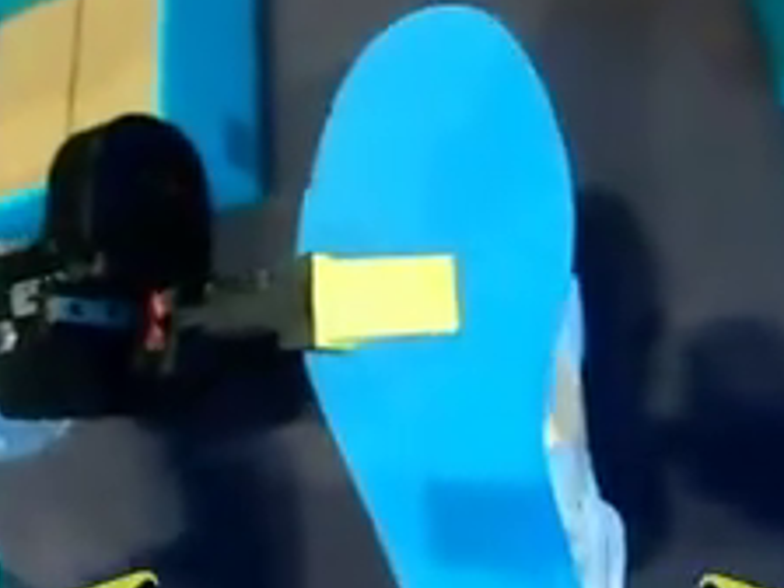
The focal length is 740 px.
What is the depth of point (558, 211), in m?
0.209
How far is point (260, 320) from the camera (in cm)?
21.3
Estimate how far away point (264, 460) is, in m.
0.569
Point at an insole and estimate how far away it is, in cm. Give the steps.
Pixel: (439, 159)
Endpoints: (317, 388), (551, 376)
Size in the image = √((551 − 317)² + (388 − 376)²) = 234 px
Physical size ≈ 7.3 cm
Distance = focal length × physical size ÷ size in the image = 740 × 7.3 ÷ 234 = 23.1 cm
